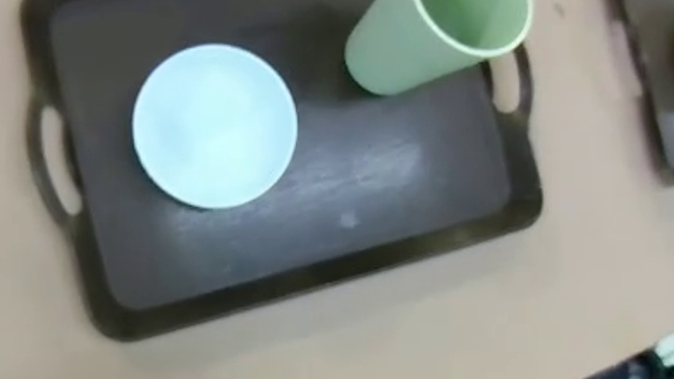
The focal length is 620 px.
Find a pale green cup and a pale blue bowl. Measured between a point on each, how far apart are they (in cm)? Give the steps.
Pale green cup: pixel (432, 35), depth ≈ 35.6 cm
Pale blue bowl: pixel (214, 121), depth ≈ 45.1 cm
Gap across the image ≈ 14.3 cm
Depth gap = 45.1 - 35.6 = 9.5 cm
Total distance = sqrt(gap across the image^2 + depth gap^2) = sqrt(14.3^2 + 9.5^2) = 17.2 cm
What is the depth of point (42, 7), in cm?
43.8
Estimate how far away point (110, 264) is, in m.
0.461
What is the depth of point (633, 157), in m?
0.604
